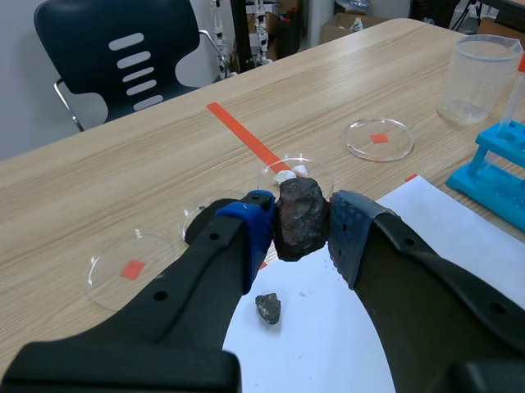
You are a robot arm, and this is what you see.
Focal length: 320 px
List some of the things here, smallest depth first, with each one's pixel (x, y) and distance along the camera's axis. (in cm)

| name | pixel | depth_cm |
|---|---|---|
| white paper sheet | [324, 340] | 26.1 |
| small gray rock | [268, 306] | 26.8 |
| orange tape strip | [132, 270] | 32.1 |
| clear glass dish | [122, 267] | 32.4 |
| blue test tube rack | [501, 191] | 33.8 |
| clear plastic beaker | [480, 67] | 38.7 |
| clear glass dish | [317, 170] | 40.2 |
| clear glass dish | [380, 139] | 43.2 |
| orange tape strip | [256, 146] | 44.4 |
| black chair | [126, 52] | 94.0 |
| cardboard box | [272, 20] | 196.8 |
| cardboard box | [340, 26] | 202.7 |

